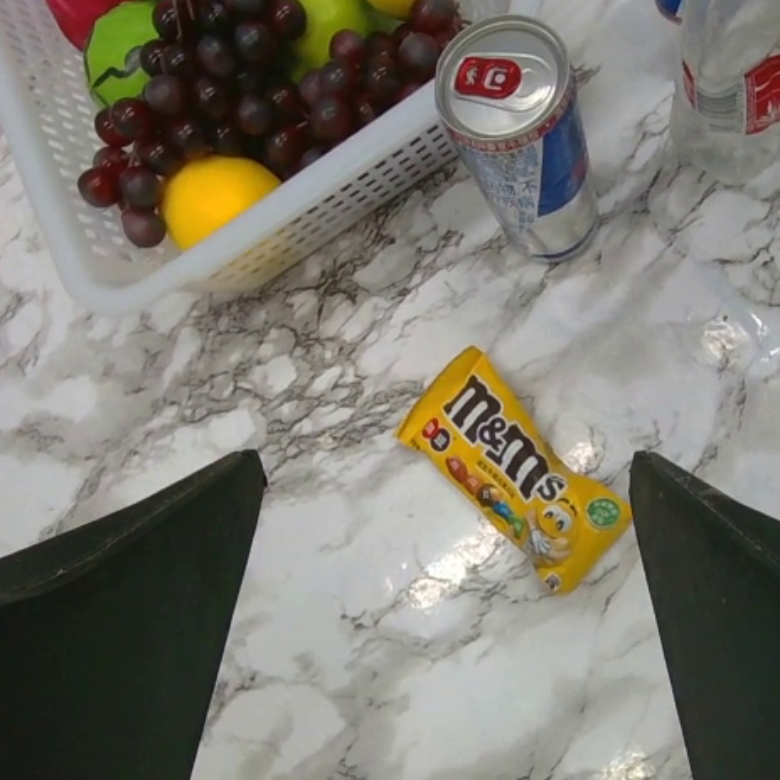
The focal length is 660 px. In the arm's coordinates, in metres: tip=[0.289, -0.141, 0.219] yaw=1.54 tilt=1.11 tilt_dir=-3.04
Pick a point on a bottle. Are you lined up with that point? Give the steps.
Bottle: at (767, 37)
Going straight down, the gripper lands at: (554, 498)
Gap right in the picture ≈ 0.092 m
Gap up in the picture ≈ 0.150 m
Picture right, in the arm's axes = (cos(yaw), sin(yaw)) = (cos(1.54), sin(1.54)) = (0.031, 1.000)
Picture up, in the arm's axes = (-sin(yaw), cos(yaw)) = (-1.000, 0.031)
Move = gap right * picture right + gap up * picture up = 0.092 * (0.031, 1.000) + 0.150 * (-1.000, 0.031) = (-0.147, 0.097) m
Target = tip + move = (0.289, -0.141) + (-0.147, 0.097) = (0.142, -0.044) m
Distance to move = sqrt((-0.147)^2 + 0.097^2) = 0.176 m
Lined up (within 0.02 m)? 0.176 >= 0.02, so no
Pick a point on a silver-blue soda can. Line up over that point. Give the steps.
Silver-blue soda can: at (506, 80)
Going straight down, the gripper lands at: (554, 498)
Gap right in the picture ≈ 0.002 m
Gap up in the picture ≈ 0.147 m
Picture right, in the arm's axes = (cos(yaw), sin(yaw)) = (cos(1.54), sin(1.54)) = (0.031, 1.000)
Picture up, in the arm's axes = (-sin(yaw), cos(yaw)) = (-1.000, 0.031)
Move = gap right * picture right + gap up * picture up = 0.002 * (0.031, 1.000) + 0.147 * (-1.000, 0.031) = (-0.147, 0.007) m
Target = tip + move = (0.289, -0.141) + (-0.147, 0.007) = (0.142, -0.134) m
Distance to move = sqrt((-0.147)^2 + 0.007^2) = 0.147 m
Already lined up (within 0.02 m)? 0.147 >= 0.02, so no
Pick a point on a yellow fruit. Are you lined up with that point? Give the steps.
Yellow fruit: at (214, 189)
Going straight down, the gripper lands at: (554, 498)
Gap right in the picture ≈ -0.168 m
Gap up in the picture ≈ 0.161 m
Picture right, in the arm's axes = (cos(yaw), sin(yaw)) = (cos(1.54), sin(1.54)) = (0.031, 1.000)
Picture up, in the arm's axes = (-sin(yaw), cos(yaw)) = (-1.000, 0.031)
Move = gap right * picture right + gap up * picture up = -0.168 * (0.031, 1.000) + 0.161 * (-1.000, 0.031) = (-0.166, -0.163) m
Target = tip + move = (0.289, -0.141) + (-0.166, -0.163) = (0.123, -0.304) m
Distance to move = sqrt((-0.166)^2 + (-0.163)^2) = 0.233 m
Lined up (within 0.02 m)? 0.233 >= 0.02, so no
